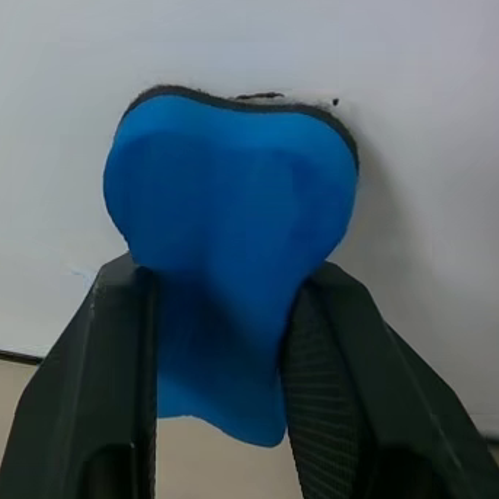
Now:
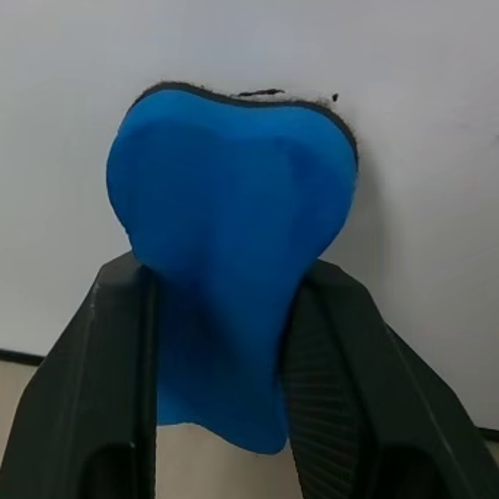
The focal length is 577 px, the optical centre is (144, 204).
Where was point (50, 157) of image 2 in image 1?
[10, 176]
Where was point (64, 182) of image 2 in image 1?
[26, 196]
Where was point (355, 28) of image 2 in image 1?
[254, 63]
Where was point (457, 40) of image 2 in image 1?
[348, 69]
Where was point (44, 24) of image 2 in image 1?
out of view
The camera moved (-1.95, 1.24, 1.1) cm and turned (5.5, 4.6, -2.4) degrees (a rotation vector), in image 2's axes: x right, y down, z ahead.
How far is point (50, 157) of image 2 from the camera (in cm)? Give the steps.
Same point in image 1: (10, 176)
Lens distortion: small
With the camera's turn undone = (10, 176) rotated by (-5.5, -4.6, 2.4) degrees = (-40, 225)
Parallax in x = -40 - 50 = -90 px
Pixels from centre = -40 - 144 = -184 px
Depth = (focal length * move right - pixels from centre * move ahead) / parallax = (577 * (-1.95) - (-184) * 1.1) / (-90) = (-1125.15 - (-202.4)) / (-90) = -922.75 / (-90) = 10.3 cm
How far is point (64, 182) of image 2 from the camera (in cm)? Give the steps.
Same point in image 1: (26, 196)
Lens distortion: small
With the camera's turn undone = (26, 196) rotated by (-5.5, -4.6, 2.4) degrees = (-24, 246)
Parallax in x = -24 - 64 = -88 px
Pixels from centre = -24 - 144 = -168 px
Depth = (focal length * move right - pixels from centre * move ahead) / parallax = (577 * (-1.95) - (-168) * 1.1) / (-88) = (-1125.15 - (-184.8)) / (-88) = -940.35 / (-88) = 10.7 cm
